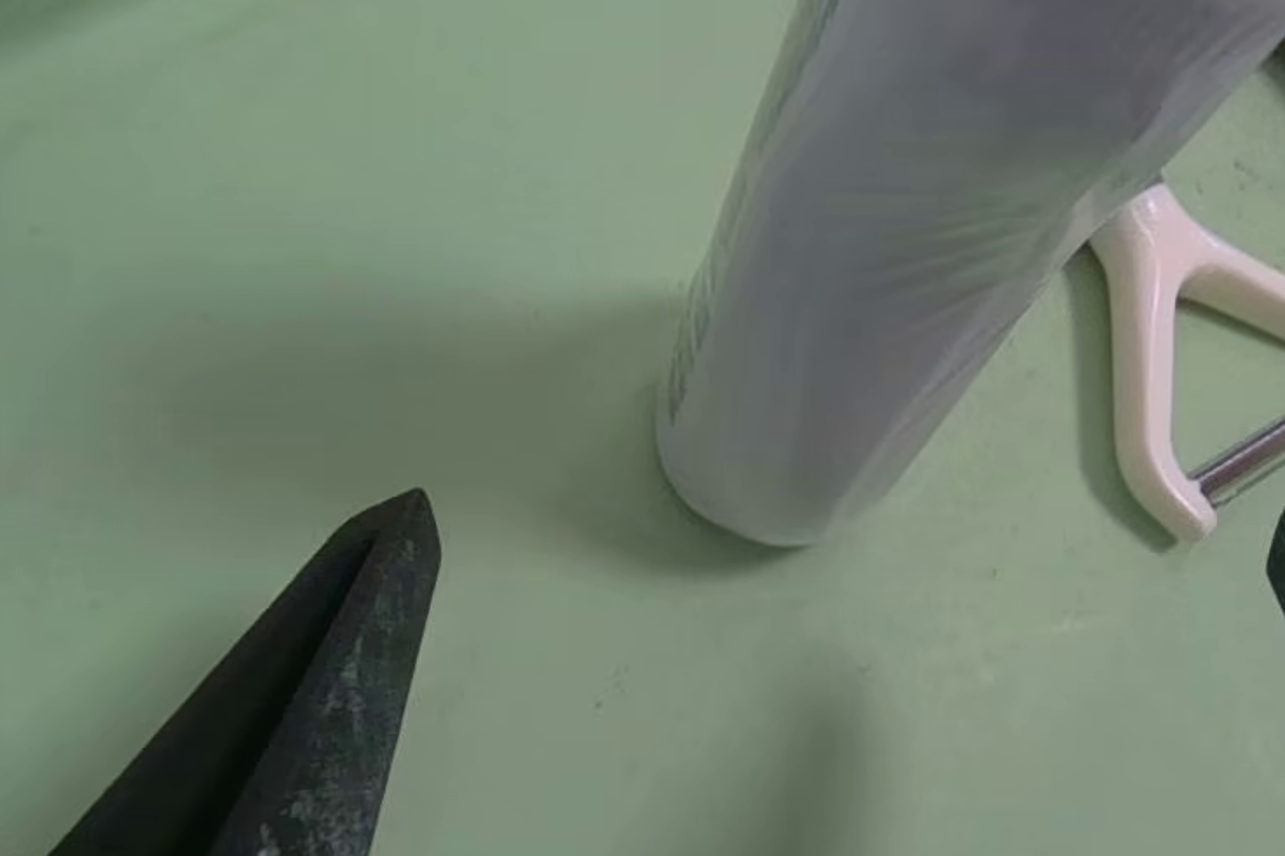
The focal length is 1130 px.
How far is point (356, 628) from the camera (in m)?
0.098
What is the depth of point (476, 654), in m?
0.163
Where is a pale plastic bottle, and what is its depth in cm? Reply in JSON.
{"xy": [1006, 67], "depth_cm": 8.5}
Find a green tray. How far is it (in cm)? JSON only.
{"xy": [178, 250], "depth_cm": 17.3}
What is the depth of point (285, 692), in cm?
9.2
